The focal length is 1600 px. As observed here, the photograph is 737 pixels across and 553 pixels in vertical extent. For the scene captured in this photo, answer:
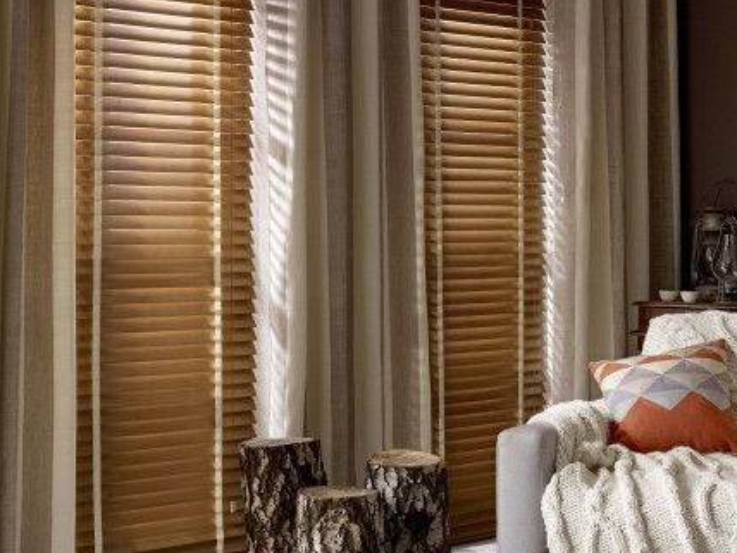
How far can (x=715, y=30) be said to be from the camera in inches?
251

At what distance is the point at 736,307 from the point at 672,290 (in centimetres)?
48

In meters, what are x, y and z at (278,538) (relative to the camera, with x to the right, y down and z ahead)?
(-0.27, 0.78, 4.76)

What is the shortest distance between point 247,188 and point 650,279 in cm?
190

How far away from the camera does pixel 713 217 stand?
620cm

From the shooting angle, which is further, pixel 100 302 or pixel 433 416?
pixel 433 416

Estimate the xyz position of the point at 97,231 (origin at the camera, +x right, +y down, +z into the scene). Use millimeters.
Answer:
(-821, -136, 4849)

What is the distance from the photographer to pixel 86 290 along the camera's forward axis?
486 centimetres

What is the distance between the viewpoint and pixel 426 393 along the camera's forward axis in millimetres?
5539

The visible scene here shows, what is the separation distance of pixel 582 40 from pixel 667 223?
2.77 ft

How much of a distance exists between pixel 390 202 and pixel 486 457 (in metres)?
1.15

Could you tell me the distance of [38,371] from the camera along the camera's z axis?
178 inches

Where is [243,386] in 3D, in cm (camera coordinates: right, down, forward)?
(-41, 36, 525)

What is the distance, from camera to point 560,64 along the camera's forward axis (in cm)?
616

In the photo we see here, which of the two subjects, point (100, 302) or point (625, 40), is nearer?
point (100, 302)

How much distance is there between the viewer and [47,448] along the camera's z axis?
453cm

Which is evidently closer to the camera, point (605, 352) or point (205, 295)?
point (205, 295)

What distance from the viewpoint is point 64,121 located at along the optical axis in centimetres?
457

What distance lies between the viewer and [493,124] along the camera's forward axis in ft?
20.1

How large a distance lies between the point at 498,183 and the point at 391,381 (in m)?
1.04

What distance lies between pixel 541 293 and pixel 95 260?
2.05 m
